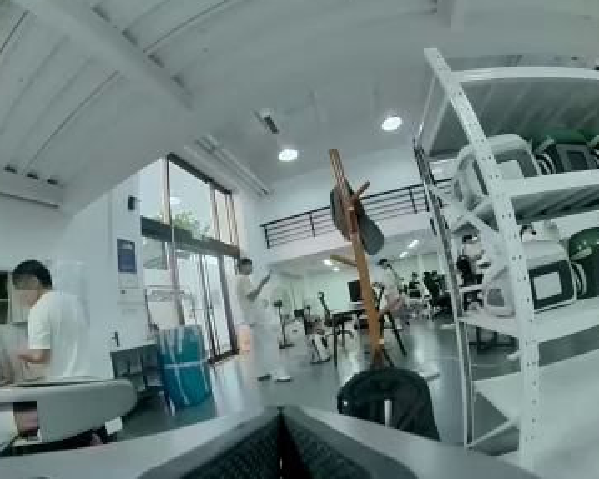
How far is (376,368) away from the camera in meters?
0.706

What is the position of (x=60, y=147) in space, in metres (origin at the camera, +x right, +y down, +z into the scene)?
(-2.090, -0.920, 1.699)

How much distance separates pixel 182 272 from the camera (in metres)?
4.267

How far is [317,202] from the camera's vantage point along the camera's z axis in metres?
6.734

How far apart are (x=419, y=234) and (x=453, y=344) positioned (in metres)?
3.887

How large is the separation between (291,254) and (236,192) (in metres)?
2.233

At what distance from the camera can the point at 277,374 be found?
2.868 meters

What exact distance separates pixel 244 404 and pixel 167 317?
2022 mm

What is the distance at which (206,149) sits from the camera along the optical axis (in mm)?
5357

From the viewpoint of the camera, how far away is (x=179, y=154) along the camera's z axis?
4999 millimetres

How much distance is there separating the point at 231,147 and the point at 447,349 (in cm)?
585.7

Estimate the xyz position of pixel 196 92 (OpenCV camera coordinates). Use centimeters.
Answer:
(-75.5, -113.7, 173.8)

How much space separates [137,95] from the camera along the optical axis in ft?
5.096

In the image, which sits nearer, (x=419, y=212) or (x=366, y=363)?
(x=366, y=363)

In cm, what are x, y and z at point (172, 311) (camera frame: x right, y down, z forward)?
(-203.6, 111.0, 362.2)

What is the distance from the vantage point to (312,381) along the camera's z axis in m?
2.659

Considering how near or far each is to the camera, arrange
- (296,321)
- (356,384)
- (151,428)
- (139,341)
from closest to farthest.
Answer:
(356,384)
(151,428)
(139,341)
(296,321)

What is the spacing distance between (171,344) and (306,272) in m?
4.455

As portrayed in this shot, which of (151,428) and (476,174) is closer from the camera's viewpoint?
(476,174)

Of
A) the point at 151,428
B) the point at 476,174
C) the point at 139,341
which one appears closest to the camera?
the point at 476,174

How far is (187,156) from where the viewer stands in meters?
5.087

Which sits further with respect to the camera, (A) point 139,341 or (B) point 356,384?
(A) point 139,341

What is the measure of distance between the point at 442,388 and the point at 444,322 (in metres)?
3.128
